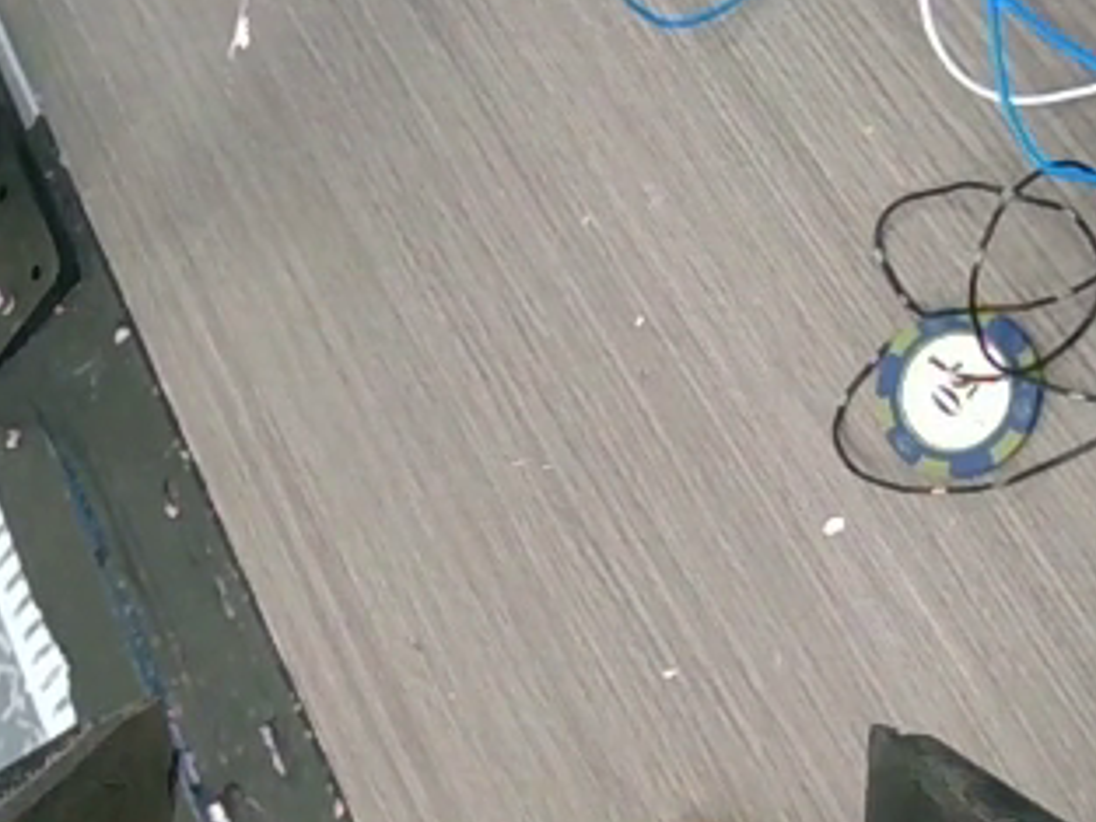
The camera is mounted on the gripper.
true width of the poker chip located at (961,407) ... 0.035 metres
